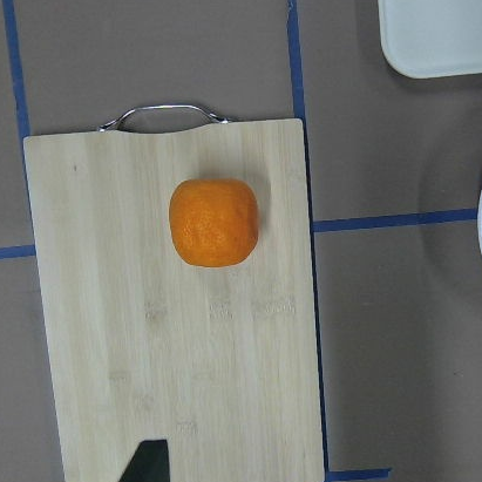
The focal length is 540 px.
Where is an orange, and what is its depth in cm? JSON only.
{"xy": [212, 214], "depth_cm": 40.3}
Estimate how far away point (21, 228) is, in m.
0.48
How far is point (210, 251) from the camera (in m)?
0.41
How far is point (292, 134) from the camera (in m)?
0.46
